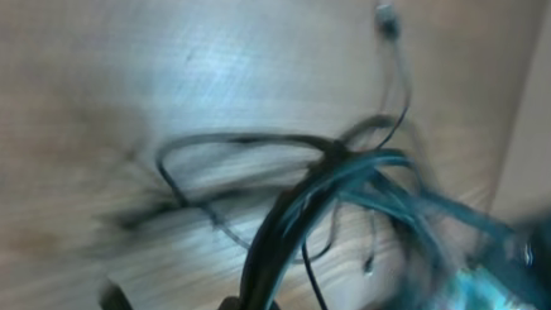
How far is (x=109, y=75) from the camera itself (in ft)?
0.63

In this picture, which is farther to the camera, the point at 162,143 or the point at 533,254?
the point at 162,143

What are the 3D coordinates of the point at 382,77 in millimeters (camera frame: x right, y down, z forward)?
(98, -71, 387)

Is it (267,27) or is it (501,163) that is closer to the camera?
(267,27)

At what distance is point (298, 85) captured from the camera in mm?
298

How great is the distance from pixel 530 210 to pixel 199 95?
2.471ft

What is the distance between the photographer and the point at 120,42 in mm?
192

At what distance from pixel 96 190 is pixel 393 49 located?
299 mm

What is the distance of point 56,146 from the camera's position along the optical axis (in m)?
0.18

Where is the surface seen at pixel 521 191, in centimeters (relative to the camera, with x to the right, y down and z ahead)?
(45.9, 6.9, 78.5)

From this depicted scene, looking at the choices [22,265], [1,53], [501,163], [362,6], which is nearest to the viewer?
[1,53]

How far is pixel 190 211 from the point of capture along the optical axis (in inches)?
9.73

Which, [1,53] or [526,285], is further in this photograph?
[526,285]

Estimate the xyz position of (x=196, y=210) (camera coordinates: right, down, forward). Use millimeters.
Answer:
(-49, 35, 251)

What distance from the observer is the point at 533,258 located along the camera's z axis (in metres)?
0.18

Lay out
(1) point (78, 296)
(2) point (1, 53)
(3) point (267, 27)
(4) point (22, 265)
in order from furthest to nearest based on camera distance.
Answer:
(3) point (267, 27) → (1) point (78, 296) → (4) point (22, 265) → (2) point (1, 53)

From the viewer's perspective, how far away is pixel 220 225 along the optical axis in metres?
0.27

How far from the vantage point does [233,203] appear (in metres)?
0.28

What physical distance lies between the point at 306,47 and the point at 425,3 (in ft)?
0.62

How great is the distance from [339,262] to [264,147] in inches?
7.09

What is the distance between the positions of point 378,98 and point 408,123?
8.1 cm

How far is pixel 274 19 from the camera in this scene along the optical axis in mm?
265

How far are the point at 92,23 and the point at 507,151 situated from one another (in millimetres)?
806
